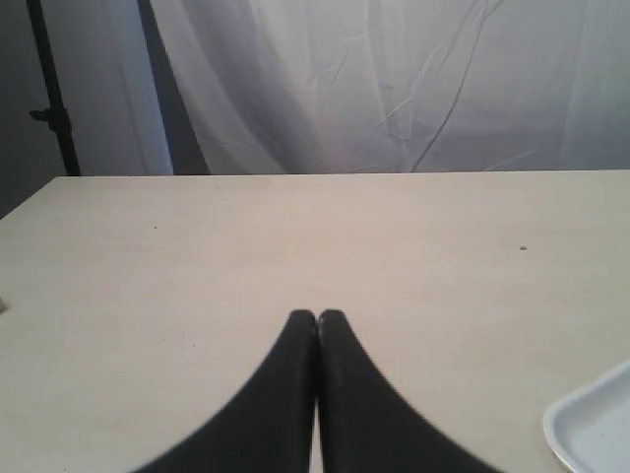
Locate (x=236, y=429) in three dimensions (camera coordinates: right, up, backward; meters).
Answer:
(-0.011, -0.030, -0.068)

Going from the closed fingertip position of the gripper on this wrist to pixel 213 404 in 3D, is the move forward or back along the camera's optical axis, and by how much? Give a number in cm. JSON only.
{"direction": "forward", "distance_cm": 22.9}

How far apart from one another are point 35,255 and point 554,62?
0.747 m

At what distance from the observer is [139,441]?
0.324 meters

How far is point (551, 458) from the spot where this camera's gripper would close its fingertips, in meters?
0.259

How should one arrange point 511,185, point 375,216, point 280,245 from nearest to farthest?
point 280,245, point 375,216, point 511,185

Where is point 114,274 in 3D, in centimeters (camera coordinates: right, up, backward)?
(-20.4, -6.2, -50.1)

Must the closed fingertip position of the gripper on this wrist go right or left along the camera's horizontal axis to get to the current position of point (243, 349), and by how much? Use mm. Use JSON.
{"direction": "left", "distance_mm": 58}

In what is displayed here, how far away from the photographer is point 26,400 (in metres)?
0.359

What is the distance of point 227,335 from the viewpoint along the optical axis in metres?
0.412

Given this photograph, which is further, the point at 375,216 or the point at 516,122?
the point at 516,122

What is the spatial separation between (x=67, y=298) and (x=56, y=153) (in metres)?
0.594

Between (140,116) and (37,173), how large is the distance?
9.11 inches

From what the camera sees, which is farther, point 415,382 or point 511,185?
point 511,185

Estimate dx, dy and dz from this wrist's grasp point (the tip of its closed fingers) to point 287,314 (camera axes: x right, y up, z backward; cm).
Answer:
(-2.4, -5.7, -31.1)

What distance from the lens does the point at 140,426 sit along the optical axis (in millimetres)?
335

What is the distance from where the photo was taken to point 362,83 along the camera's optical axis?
2.580 ft

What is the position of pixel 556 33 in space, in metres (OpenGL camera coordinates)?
(0.355, 0.264, -0.714)

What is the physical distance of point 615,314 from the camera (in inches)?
16.27

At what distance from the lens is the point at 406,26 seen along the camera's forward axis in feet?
2.412

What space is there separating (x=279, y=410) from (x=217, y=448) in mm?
13

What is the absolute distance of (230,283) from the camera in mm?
478

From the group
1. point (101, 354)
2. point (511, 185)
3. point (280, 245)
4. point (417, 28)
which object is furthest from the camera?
point (417, 28)

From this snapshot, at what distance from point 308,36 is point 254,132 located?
0.701 feet

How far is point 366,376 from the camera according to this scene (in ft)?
0.279

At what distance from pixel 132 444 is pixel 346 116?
24.12 inches

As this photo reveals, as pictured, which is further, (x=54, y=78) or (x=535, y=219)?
(x=54, y=78)
